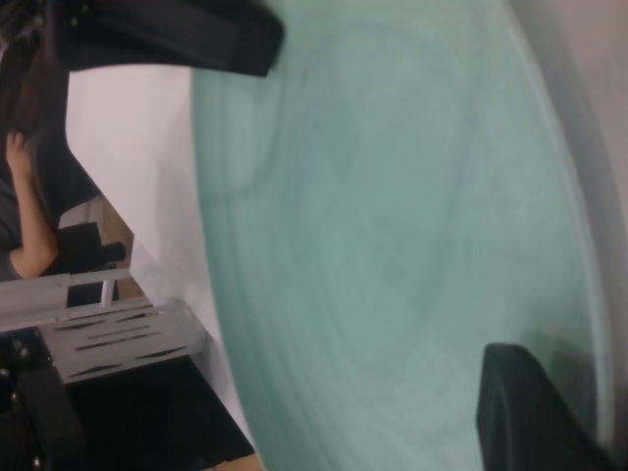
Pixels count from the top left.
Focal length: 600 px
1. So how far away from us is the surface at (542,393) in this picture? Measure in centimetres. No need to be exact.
10 cm.
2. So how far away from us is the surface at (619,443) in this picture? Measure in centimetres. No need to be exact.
10 cm.
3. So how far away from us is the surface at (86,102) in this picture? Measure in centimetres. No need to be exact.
66 cm.
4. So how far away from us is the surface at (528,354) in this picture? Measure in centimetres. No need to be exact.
12 cm.
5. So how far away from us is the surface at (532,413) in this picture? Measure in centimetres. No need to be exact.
10 cm.
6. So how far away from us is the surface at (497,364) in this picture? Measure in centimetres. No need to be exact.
12 cm.
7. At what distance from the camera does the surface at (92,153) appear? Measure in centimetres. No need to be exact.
66 cm.
